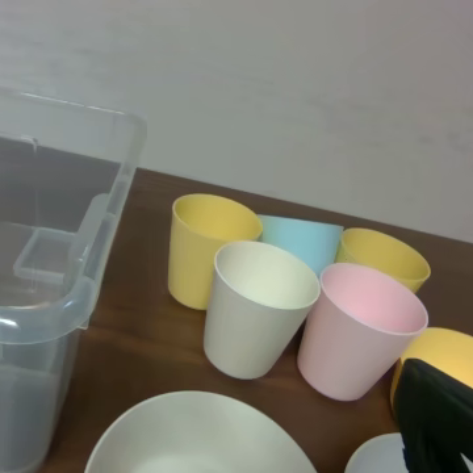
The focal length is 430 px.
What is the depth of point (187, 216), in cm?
37.5
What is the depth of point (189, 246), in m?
0.336
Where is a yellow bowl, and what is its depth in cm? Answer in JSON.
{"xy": [465, 356], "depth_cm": 34.2}
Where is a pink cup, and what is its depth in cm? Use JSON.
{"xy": [354, 333], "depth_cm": 27.9}
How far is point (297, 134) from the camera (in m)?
0.545
